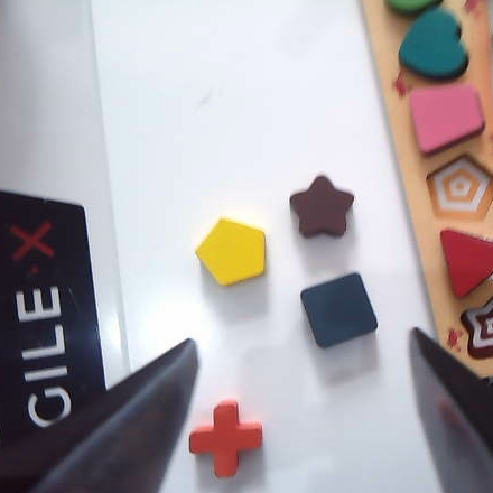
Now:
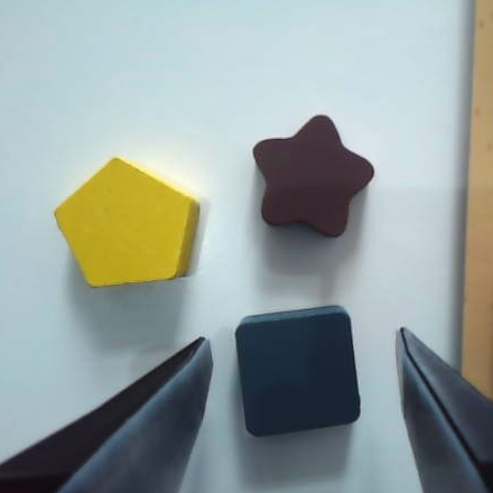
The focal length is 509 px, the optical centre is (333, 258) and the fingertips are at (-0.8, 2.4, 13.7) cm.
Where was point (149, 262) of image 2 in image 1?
[248, 266]
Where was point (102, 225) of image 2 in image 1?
[221, 252]
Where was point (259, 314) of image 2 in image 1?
[309, 286]
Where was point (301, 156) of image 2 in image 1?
[315, 198]
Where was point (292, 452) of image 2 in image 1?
[344, 358]
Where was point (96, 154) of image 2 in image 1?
[211, 218]
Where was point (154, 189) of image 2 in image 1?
[242, 230]
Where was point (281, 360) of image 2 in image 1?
[328, 304]
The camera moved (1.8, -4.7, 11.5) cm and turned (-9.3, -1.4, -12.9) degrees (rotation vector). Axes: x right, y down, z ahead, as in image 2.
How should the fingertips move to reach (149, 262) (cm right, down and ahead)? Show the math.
Match in image 1: (248, 266)
Lens distortion: small
Without the rotation = (248, 266) rotated by (9.3, 1.4, 12.9) degrees = (269, 166)
Disparity in x = 269 - 149 = 120 px
Pixels from centre = 269 - 333 = -64 px
Depth = (focal length × move right - pixels from centre × move ahead) / disparity = (509 × 1.8 - (-64) × 11.5) / 120 = (916.2 - (-736)) / 120 = 1652.2 / 120 = 13.8 cm
Right of the camera = (x - centre x) × depth / focal length = (149 - 333) × 13.8 / 509 = -5.0 cm
Down from the camera = (y - centre y) × depth / focal length = (262 - 258) × 13.8 / 509 = 0.1 cm
From the fingertips = (right, down, depth) - fingertips = (-5.0, 0.1, 13.8) - (-0.8, 2.4, 13.7) = (-4.2, -2.3, 0.1) cm
Between the fingers? maybe
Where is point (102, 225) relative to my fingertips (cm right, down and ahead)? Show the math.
Match in image 1: (221, 252)
Lens distortion: small
Without the rotation = (221, 252) rotated by (9.3, 1.4, 12.9) degrees = (245, 145)
Disparity in x = 245 - 102 = 143 px
Pixels from centre = 245 - 333 = -88 px
Depth = (focal length × move right - pixels from centre × move ahead) / disparity = (509 × 1.8 - (-88) × 11.5) / 143 = (916.2 - (-1012)) / 143 = 1928.2 / 143 = 13.5 cm
Right of the camera = (x - centre x) × depth / focal length = (102 - 333) × 13.5 / 509 = -6.1 cm
Down from the camera = (y - centre y) × depth / focal length = (225 - 258) × 13.5 / 509 = -0.9 cm
From the fingertips = (right, down, depth) - fingertips = (-6.1, -0.9, 13.5) - (-0.8, 2.4, 13.7) = (-5.3, -3.3, -0.2) cm
Between the fingers? no
